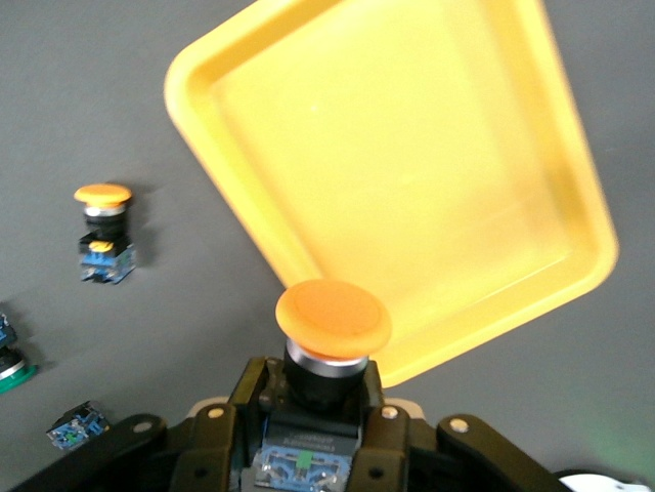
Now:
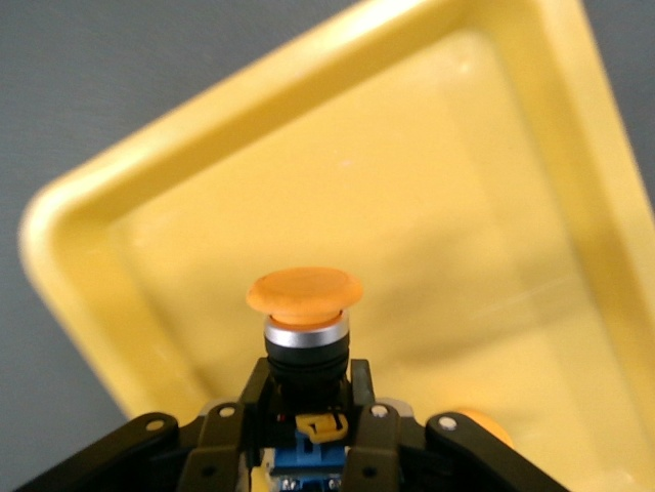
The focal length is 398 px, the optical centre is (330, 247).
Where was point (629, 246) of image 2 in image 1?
[545, 79]
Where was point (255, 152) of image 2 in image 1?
[307, 28]
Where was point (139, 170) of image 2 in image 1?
[239, 36]
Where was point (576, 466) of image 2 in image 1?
[519, 245]
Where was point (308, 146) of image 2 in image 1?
[342, 22]
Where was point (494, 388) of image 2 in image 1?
[466, 192]
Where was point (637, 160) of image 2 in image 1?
[552, 26]
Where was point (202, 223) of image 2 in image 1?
[271, 82]
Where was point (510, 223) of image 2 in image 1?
[473, 73]
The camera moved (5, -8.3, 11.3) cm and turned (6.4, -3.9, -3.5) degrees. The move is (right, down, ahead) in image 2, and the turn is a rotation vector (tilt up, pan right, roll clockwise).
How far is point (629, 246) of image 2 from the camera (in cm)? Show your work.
Match in image 1: (545, 79)
Lens distortion: small
Corrected for the turn = (545, 79) rotated by (-6.4, 3.9, 3.5) degrees = (581, 138)
Disparity in y = 138 - 246 = -108 px
Pixels from centre = 138 - 247 = -109 px
Depth = (focal length * move down - pixels from centre * move ahead) / disparity = (398 * (-8.3) - (-109) * 11.3) / (-108) = (-3303.4 - (-1231.7)) / (-108) = -2071.7 / (-108) = 19.2 cm
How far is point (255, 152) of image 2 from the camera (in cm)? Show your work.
Match in image 1: (307, 28)
Lens distortion: small
Corrected for the turn = (307, 28) rotated by (-6.4, 3.9, 3.5) degrees = (346, 83)
Disparity in x = 346 - 255 = 91 px
Pixels from centre = 346 - 330 = 16 px
Depth = (focal length * move right - pixels from centre * move ahead) / disparity = (398 * 5 - 16 * 11.3) / 91 = (1990 - 180.8) / 91 = 1809.2 / 91 = 19.9 cm
